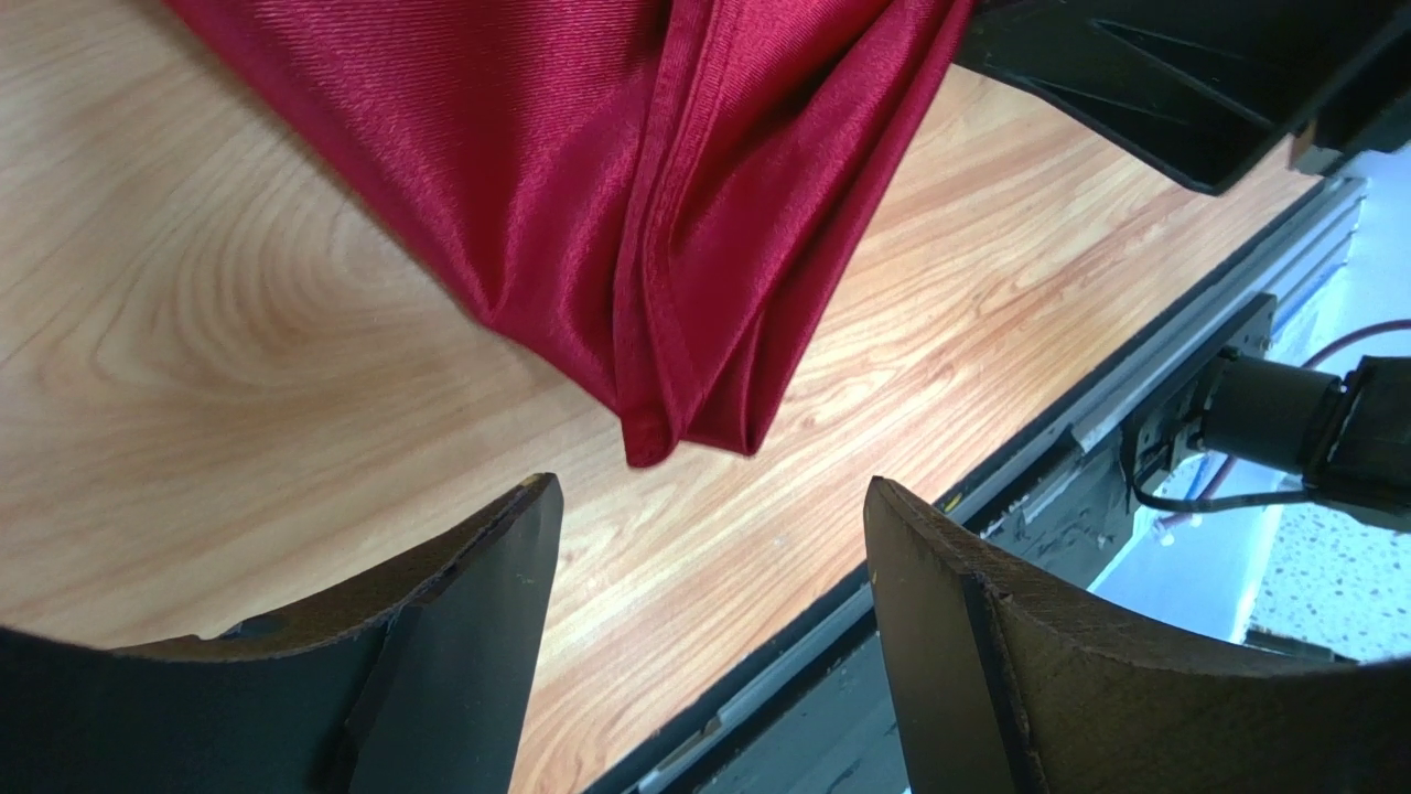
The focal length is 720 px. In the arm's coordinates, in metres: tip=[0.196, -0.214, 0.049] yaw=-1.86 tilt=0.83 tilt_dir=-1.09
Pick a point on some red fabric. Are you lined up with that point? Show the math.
Red fabric: at (620, 156)
Going straight down, the gripper lands at: (607, 433)
Offset right in the picture ≈ 0.001 m
Offset up in the picture ≈ 0.067 m
Picture right, in the arm's axes = (cos(yaw), sin(yaw)) = (cos(-1.86), sin(-1.86)) = (-0.285, -0.958)
Picture up, in the arm's axes = (-sin(yaw), cos(yaw)) = (0.958, -0.285)
Move = offset right × picture right + offset up × picture up = 0.001 × (-0.285, -0.958) + 0.067 × (0.958, -0.285) = (0.064, -0.020) m
New position = tip + move = (0.196, -0.214) + (0.064, -0.020) = (0.260, -0.234) m
Length of the move = √(0.064² + (-0.020)²) = 0.067 m
Lined up (within 0.02 m)? 0.067 ≥ 0.02, so no
